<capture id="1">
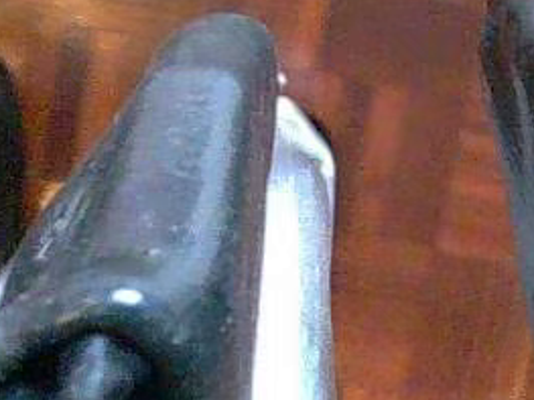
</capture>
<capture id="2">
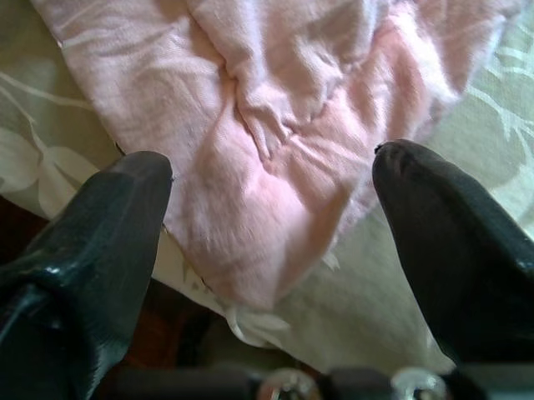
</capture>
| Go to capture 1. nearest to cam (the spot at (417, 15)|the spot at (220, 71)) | the spot at (220, 71) |
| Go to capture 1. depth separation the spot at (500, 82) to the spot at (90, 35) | 22.5 in |
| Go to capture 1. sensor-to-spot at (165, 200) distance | 2.5 in |
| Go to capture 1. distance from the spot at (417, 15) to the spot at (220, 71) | 24.0 in |
